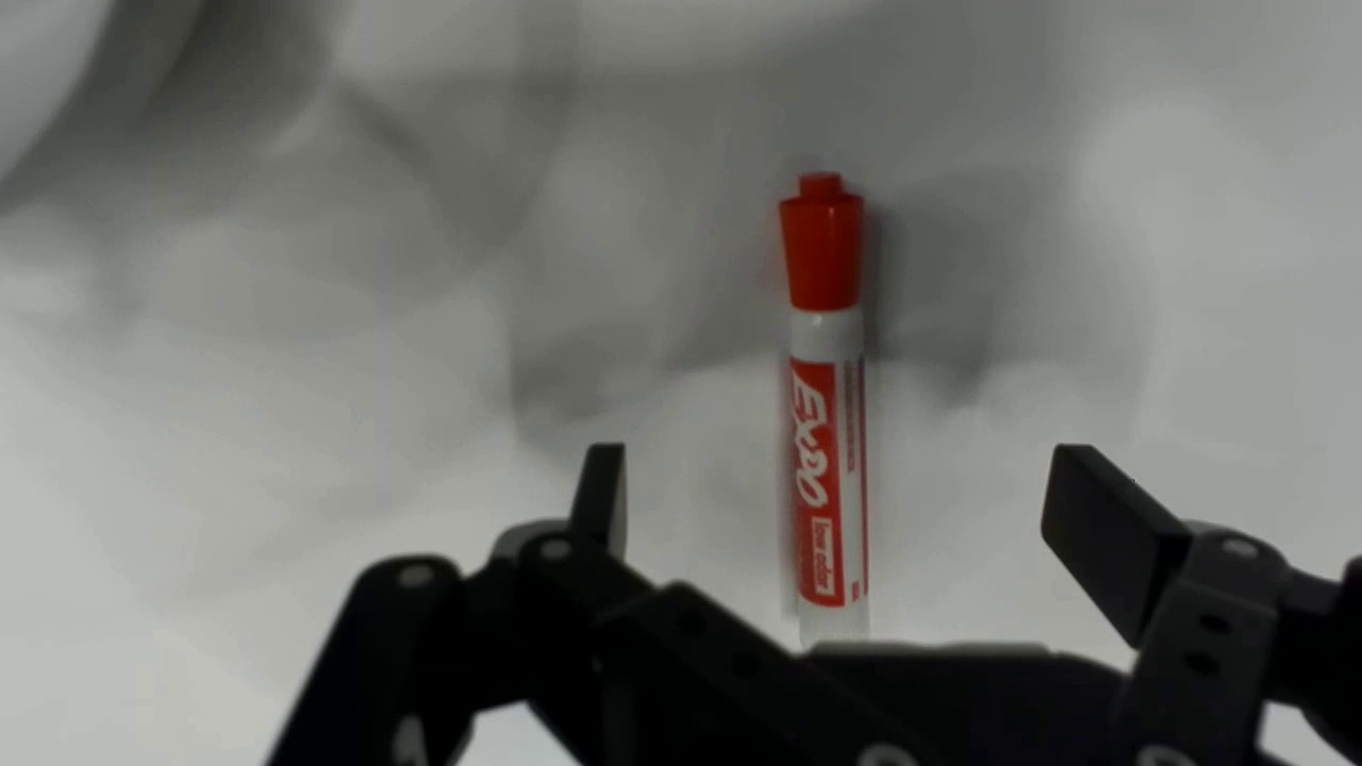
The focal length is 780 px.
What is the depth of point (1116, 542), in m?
0.133
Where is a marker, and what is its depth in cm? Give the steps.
Pixel: (820, 214)
Endpoints: (790, 410), (864, 408)
Apparent size = √((864 − 790)² + (410 − 408)²) = 74 px
True size ≈ 1.7 cm
Distance = focal length × true size ÷ apparent size = 780 × 1.7 ÷ 74 = 17.9 cm
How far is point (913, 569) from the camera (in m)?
0.215
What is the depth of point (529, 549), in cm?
11.5
